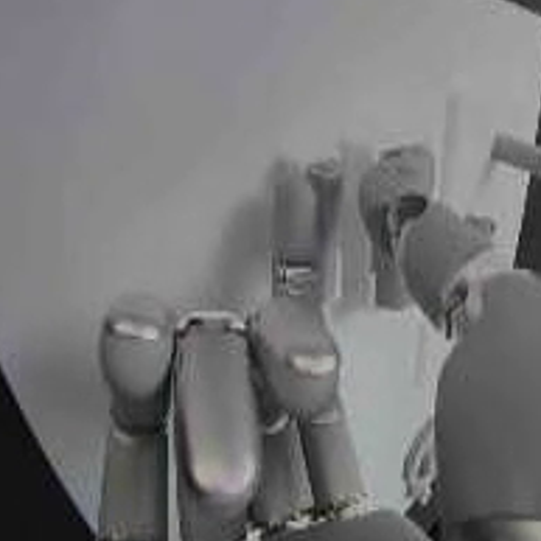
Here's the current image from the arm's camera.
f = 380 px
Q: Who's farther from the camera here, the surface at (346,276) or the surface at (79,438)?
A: the surface at (346,276)
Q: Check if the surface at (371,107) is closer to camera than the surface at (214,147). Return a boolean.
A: false
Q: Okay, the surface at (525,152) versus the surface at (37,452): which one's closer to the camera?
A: The surface at (37,452) is nearer.
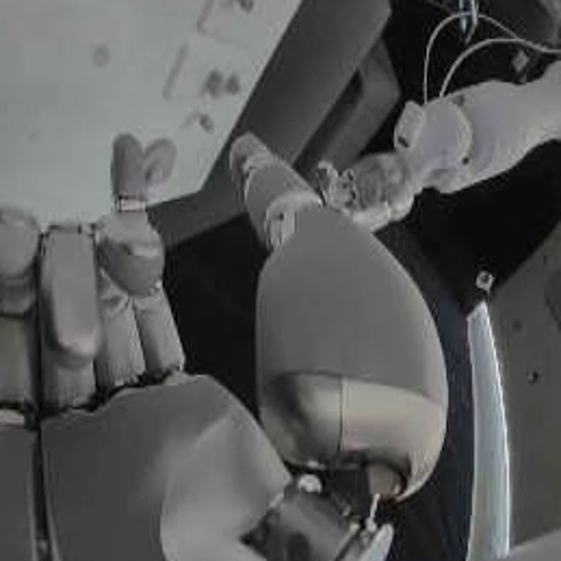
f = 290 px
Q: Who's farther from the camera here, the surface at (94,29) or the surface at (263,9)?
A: the surface at (263,9)
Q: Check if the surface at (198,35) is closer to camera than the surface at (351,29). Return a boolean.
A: true
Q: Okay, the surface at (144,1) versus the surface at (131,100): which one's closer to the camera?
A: The surface at (144,1) is nearer.
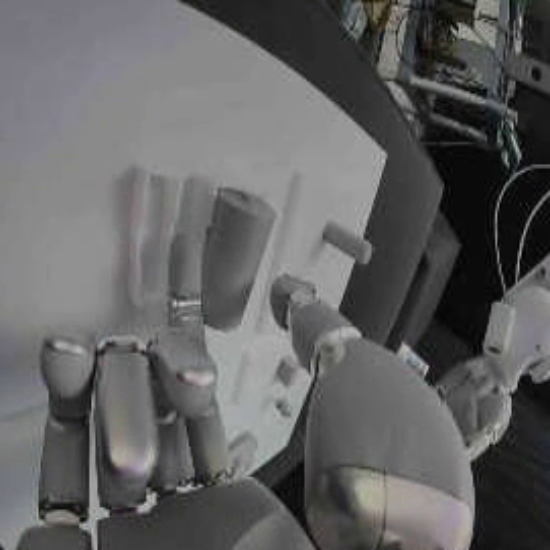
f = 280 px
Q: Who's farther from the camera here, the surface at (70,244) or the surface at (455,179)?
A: the surface at (455,179)
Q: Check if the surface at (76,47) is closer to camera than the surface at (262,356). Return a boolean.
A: true
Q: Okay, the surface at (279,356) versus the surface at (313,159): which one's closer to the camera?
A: The surface at (313,159) is nearer.
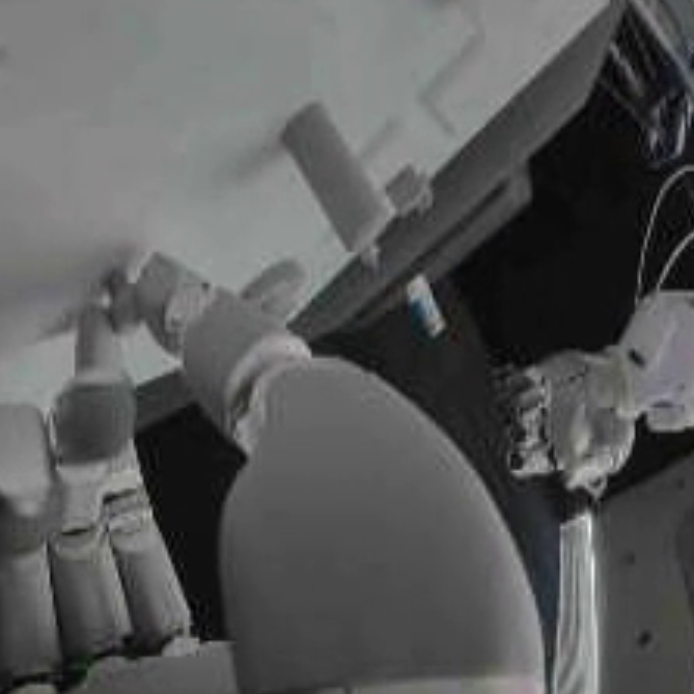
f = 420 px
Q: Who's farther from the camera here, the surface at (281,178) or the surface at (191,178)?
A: the surface at (281,178)
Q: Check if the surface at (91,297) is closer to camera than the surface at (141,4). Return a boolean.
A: false
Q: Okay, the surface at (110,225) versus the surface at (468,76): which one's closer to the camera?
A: The surface at (110,225) is nearer.
